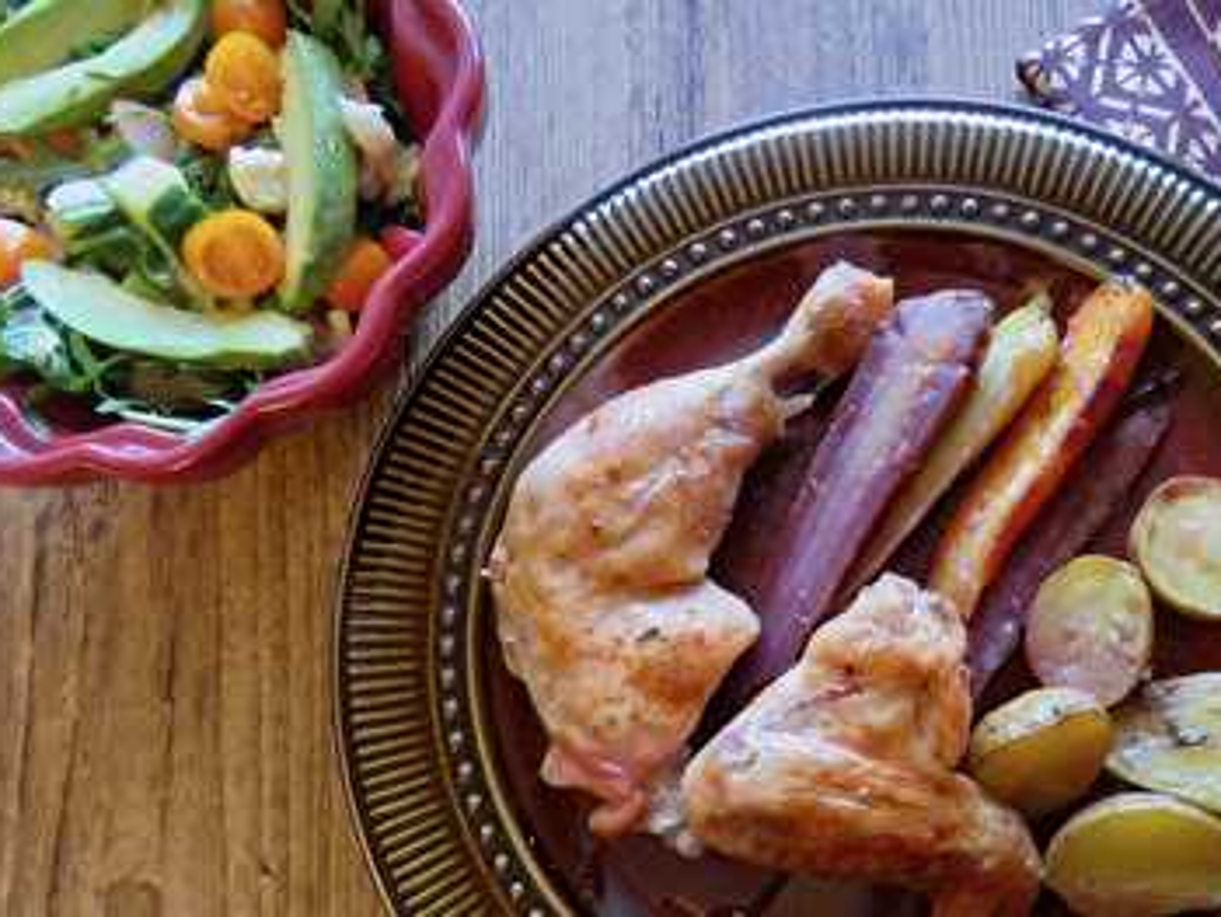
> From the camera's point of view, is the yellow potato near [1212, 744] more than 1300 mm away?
Nope
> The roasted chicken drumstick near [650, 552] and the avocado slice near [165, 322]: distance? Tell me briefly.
Just about 143 mm.
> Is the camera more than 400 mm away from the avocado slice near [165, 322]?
Yep
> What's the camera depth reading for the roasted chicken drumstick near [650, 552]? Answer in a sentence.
The roasted chicken drumstick near [650, 552] sits about 763 mm away.
